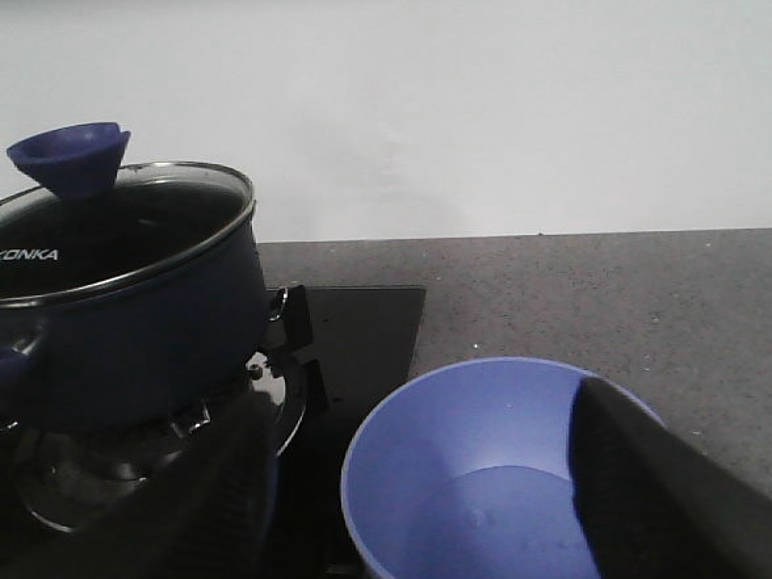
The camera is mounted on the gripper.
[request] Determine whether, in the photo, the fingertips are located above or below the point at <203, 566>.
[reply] above
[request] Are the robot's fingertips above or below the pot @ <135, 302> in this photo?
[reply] below
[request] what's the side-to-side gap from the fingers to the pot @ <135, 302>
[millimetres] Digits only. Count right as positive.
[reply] -134
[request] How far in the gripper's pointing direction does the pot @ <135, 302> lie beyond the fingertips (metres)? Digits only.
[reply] 0.180
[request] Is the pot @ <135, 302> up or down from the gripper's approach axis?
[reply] down
